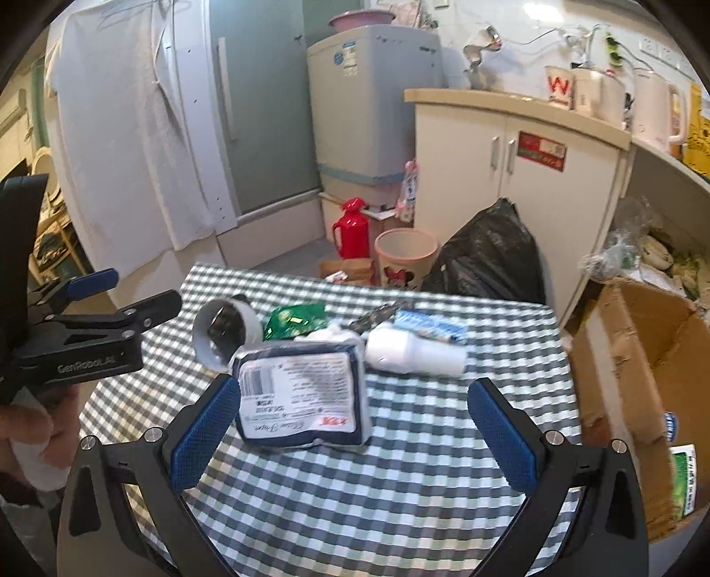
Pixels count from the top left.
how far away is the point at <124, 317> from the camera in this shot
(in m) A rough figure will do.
0.11 metres

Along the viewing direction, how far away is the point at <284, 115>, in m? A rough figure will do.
1.04 metres

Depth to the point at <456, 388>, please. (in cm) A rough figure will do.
25 centimetres

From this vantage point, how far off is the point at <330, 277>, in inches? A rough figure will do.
34 inches

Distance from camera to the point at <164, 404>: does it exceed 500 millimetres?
no

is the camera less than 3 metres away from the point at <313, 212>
yes

